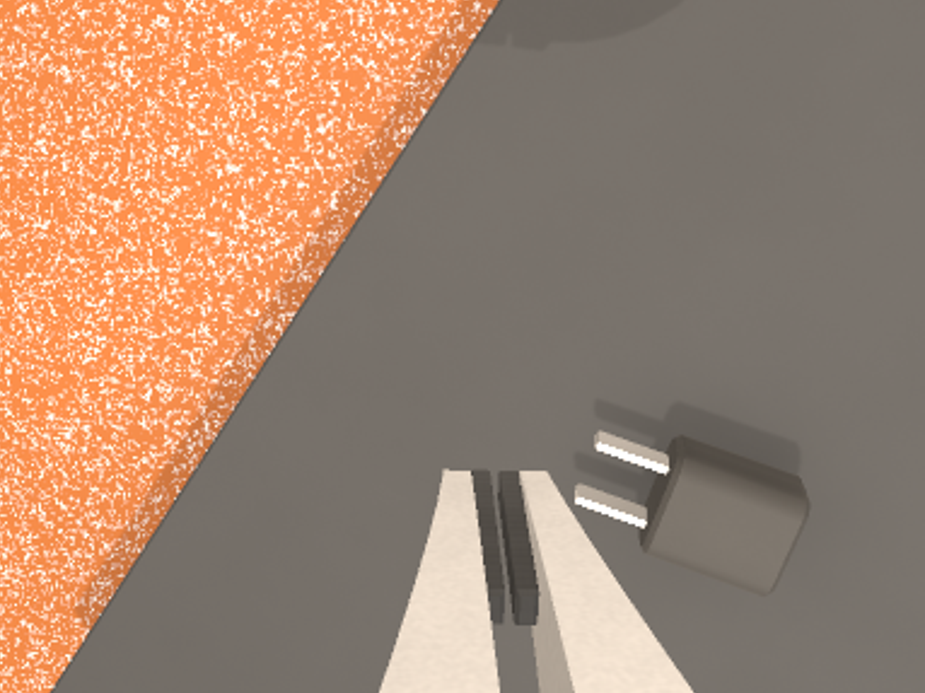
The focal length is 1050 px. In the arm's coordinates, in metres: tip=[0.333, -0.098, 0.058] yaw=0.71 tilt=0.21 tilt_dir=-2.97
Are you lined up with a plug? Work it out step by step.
Plug: at (711, 510)
Going straight down, the gripper lands at: (543, 283)
Error right in the image ~ 0.035 m
Error up in the image ~ -0.039 m
Image right, in the arm's axes = (cos(yaw), sin(yaw)) = (cos(0.71), sin(0.71)) = (0.758, 0.652)
Image up, in the arm's axes = (-sin(yaw), cos(yaw)) = (-0.652, 0.758)
Move = error right * image right + error up * image up = 0.035 * (0.758, 0.652) + (-0.039) * (-0.652, 0.758) = (0.052, -0.007) m
Goal = tip + move = (0.333, -0.098) + (0.052, -0.007) = (0.385, -0.105) m
Distance to move = sqrt(0.052**2 + (-0.007)**2) = 0.052 m
Lined up (within 0.02 m)? 0.052 >= 0.02, so no
